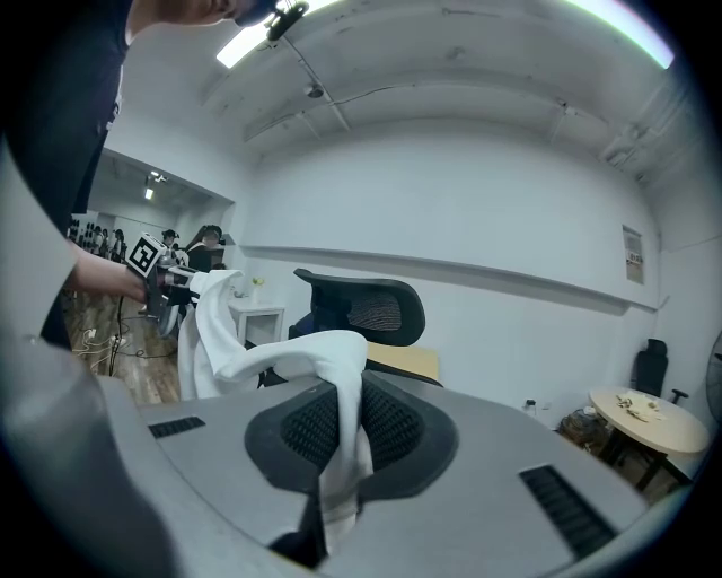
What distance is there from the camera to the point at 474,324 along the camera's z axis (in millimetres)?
1284

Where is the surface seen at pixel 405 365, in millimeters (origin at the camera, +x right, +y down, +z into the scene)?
(310, 550, 1109)

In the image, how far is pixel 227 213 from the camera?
2.275 metres

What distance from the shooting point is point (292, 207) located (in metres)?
1.946

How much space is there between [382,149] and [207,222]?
3.704 meters

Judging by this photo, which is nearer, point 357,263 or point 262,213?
point 357,263

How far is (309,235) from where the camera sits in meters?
1.816

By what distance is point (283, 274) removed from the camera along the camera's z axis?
2082 millimetres

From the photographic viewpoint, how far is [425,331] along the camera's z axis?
4.712 ft

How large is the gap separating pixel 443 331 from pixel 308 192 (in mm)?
2111

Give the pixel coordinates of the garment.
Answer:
(295, 356)

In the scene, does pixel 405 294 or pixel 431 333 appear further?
pixel 431 333

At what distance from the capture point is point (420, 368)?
3.552ft

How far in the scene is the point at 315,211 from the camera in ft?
5.935

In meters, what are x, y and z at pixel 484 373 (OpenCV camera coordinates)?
(1.088, 0.764, 1.215)

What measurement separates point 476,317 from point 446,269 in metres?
0.497

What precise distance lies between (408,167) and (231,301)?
2.467 metres

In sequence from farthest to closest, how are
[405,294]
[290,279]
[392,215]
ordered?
[290,279], [392,215], [405,294]
